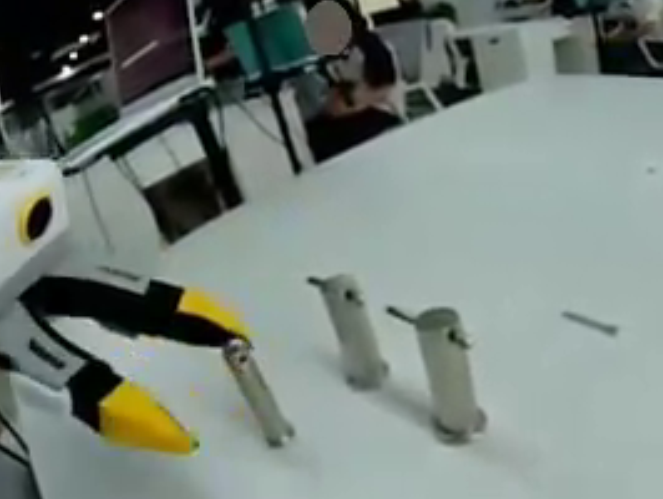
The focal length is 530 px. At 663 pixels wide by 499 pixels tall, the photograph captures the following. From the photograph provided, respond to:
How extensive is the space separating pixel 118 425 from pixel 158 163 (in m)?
2.063

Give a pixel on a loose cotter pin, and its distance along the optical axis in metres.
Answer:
(594,328), 0.278 metres

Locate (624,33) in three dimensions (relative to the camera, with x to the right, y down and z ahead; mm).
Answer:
(2131, -1785, 3395)

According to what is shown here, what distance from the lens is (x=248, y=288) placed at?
47.8 cm

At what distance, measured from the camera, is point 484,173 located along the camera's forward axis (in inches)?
22.55

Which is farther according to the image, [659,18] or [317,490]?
[659,18]

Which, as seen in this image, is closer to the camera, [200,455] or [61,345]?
[61,345]

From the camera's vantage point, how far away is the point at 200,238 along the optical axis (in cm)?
66.7

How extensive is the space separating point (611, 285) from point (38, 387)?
0.496 metres

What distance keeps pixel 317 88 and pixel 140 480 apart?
2.361 m

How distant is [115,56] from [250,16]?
102.8cm

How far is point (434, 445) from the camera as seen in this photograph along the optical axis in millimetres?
236

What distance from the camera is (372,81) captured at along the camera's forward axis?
243.1 cm

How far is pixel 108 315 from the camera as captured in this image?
0.943ft

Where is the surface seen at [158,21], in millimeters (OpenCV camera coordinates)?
(-298, -405, 825)

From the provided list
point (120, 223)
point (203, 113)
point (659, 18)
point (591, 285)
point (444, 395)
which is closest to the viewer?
point (444, 395)

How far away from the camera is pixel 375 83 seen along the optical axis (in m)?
2.434

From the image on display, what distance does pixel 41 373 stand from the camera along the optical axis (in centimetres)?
22.3
